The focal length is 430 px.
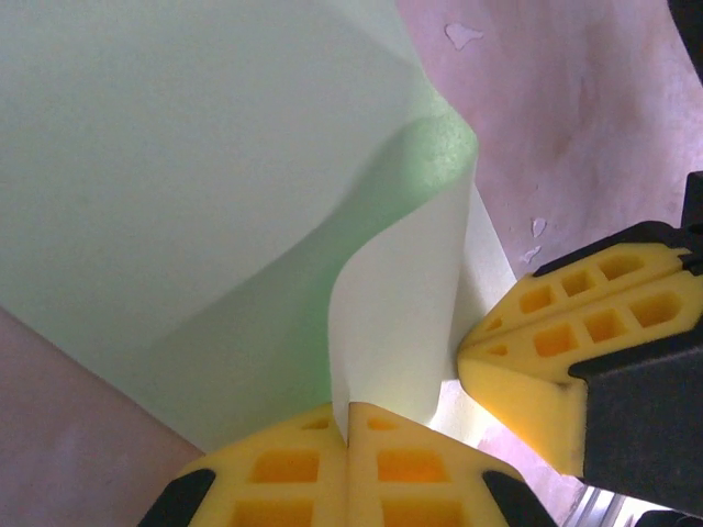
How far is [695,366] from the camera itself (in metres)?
0.087

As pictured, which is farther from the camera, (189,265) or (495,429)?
(495,429)

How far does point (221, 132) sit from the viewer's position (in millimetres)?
79

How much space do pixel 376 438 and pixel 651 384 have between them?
63 mm

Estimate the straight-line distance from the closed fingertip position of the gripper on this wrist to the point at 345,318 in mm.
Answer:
23

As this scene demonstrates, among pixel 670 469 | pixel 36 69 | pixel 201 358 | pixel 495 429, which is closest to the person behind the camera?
pixel 36 69

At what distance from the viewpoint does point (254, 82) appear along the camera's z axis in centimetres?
8.1

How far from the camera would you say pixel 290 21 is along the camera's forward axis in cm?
8.4

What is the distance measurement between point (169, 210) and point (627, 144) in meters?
0.206

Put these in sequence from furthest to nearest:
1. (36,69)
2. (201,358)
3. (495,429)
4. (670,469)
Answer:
(495,429)
(670,469)
(201,358)
(36,69)

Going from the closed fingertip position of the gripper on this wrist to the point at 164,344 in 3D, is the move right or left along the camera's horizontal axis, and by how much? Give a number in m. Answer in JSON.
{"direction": "left", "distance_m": 0.033}

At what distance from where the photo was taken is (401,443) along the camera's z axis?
73 millimetres

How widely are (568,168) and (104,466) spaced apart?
0.560 feet

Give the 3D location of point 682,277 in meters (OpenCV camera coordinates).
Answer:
(0.081, 0.002, 0.103)

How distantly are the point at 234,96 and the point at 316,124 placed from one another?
0.019 meters

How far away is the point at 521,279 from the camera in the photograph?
0.458ft

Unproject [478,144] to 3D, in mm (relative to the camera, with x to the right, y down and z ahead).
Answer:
(39, -36, 126)

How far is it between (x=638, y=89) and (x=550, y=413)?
0.172 meters

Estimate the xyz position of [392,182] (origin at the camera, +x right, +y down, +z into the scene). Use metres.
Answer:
(0.012, -0.021, 0.106)

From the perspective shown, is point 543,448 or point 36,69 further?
point 543,448

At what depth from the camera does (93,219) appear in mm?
68

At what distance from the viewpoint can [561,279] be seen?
0.128 metres

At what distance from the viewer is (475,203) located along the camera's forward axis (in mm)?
129

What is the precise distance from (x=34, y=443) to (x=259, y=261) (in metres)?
0.047

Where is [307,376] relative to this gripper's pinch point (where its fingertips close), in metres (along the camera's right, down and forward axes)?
(-0.009, -0.010, 0.003)

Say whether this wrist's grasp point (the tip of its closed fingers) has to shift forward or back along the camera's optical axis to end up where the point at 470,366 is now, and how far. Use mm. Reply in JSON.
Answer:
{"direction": "forward", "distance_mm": 31}

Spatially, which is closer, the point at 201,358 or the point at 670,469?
the point at 201,358
